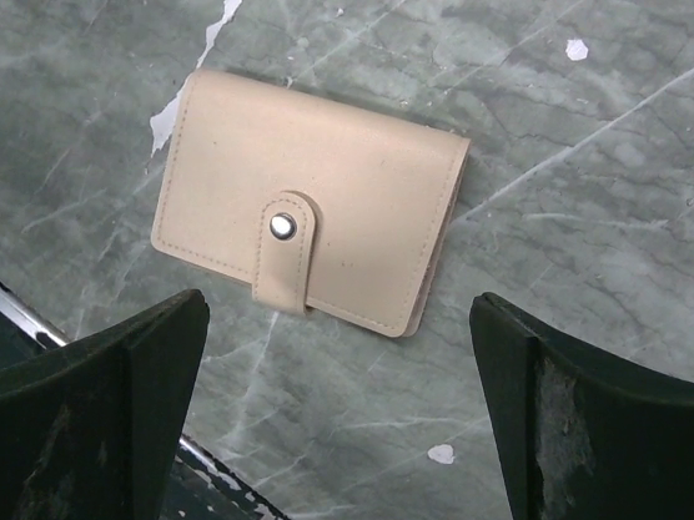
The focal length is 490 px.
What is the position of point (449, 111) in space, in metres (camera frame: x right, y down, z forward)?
(0.037, -0.053, 0.174)

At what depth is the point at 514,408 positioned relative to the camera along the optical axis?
11.2cm

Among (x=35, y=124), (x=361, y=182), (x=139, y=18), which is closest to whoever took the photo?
(x=361, y=182)

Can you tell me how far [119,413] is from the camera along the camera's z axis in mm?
98

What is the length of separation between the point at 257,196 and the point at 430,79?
7.5cm

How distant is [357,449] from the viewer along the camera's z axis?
210 mm

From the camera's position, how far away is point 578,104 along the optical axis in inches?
6.43

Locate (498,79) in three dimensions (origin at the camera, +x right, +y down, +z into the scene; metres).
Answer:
(0.053, -0.063, 0.168)

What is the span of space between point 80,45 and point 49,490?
0.632 ft

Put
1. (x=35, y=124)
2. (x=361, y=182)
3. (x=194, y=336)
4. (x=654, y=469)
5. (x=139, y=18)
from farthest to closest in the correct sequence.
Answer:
(x=35, y=124)
(x=139, y=18)
(x=361, y=182)
(x=194, y=336)
(x=654, y=469)

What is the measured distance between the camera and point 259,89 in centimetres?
17.4

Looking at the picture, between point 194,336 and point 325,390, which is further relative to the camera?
point 325,390

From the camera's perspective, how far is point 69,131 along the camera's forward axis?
215mm

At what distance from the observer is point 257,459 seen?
22.3 cm

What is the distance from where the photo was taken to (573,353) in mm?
93

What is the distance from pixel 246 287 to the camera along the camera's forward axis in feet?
0.681

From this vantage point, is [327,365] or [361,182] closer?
[361,182]

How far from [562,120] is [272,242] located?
0.109 m

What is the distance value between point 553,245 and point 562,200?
0.64 inches

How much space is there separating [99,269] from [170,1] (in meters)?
0.120

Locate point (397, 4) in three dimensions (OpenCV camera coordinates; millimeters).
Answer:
(18, -91, 171)

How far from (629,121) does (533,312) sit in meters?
0.074
